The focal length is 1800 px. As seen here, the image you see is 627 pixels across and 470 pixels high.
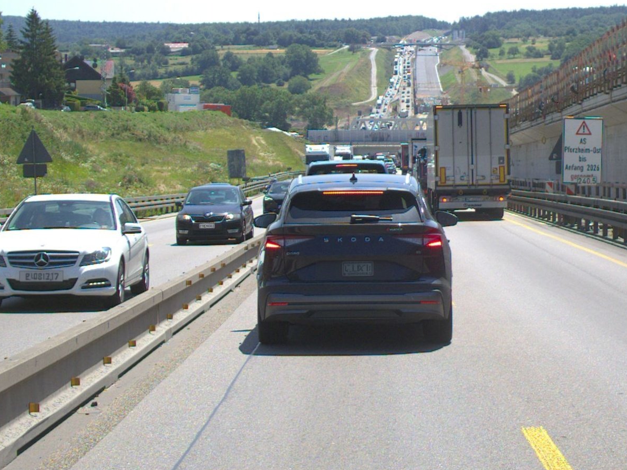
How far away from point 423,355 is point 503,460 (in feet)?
19.3

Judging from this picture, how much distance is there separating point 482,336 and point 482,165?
145ft

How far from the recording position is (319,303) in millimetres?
15721

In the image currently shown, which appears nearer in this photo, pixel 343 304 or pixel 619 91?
pixel 343 304

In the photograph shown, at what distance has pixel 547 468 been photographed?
30.9 feet

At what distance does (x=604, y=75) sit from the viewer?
2762 inches

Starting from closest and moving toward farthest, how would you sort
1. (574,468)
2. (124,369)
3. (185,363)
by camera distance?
(574,468) → (124,369) → (185,363)

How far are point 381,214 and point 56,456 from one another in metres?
6.14

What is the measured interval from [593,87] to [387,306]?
5844 centimetres

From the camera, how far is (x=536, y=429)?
36.2 ft

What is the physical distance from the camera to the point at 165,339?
16466 millimetres

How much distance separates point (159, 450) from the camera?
1031 centimetres

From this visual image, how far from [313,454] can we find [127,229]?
14001 millimetres

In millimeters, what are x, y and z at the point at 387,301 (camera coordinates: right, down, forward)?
(638, 572, 15632)

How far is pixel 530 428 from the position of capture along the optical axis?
11.1 metres

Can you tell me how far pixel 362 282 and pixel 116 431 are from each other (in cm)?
495

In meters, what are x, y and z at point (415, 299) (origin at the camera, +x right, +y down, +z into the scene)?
(0.89, 0.55, 15.64)

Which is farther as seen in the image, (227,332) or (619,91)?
(619,91)

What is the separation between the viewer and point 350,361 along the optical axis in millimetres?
15166

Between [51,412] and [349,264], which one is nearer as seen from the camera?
[51,412]

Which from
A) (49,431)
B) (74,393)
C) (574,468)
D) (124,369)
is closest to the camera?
(574,468)

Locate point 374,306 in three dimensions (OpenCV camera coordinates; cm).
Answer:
(54, 62, 1565)

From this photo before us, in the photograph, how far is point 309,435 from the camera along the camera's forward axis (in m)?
10.9
